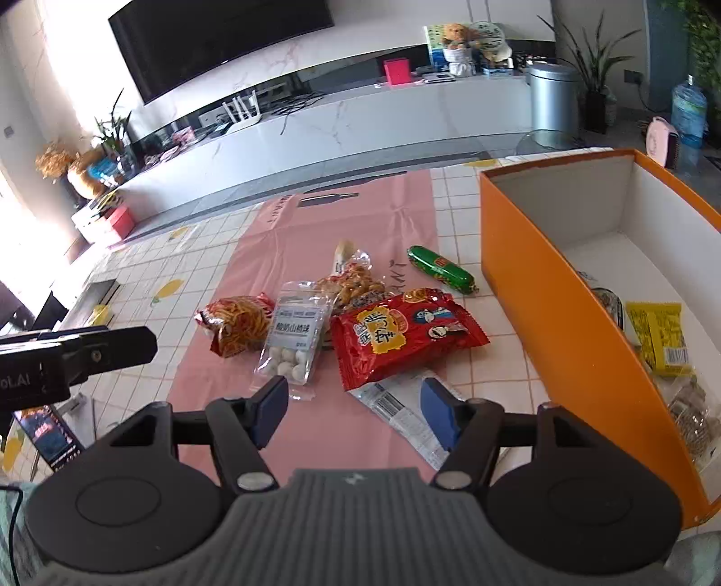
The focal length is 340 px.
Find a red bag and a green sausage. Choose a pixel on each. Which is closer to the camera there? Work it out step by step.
Red bag: pixel (379, 341), depth ≈ 26.7 cm
Green sausage: pixel (424, 259), depth ≈ 34.1 cm
Compare the depths: 26.7 < 34.1
Closer to the camera: red bag
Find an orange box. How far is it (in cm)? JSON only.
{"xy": [612, 216], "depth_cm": 30.3}
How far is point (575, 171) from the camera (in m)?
0.260
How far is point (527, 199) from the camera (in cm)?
27.7
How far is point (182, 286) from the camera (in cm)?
46.2
